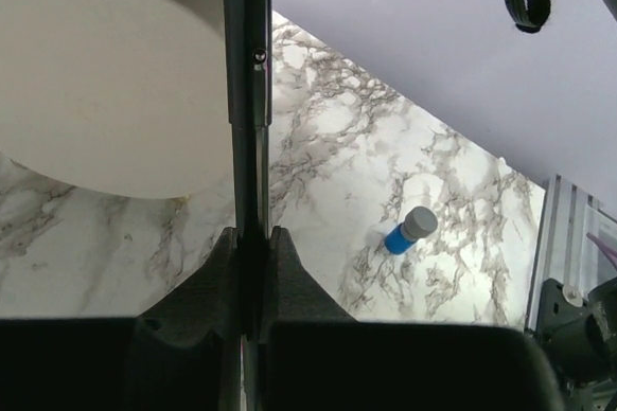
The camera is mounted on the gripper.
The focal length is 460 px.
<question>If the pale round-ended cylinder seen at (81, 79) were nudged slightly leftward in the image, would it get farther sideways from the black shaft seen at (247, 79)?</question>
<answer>yes</answer>
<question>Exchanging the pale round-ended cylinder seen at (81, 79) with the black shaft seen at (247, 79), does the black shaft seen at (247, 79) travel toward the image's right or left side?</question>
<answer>left</answer>
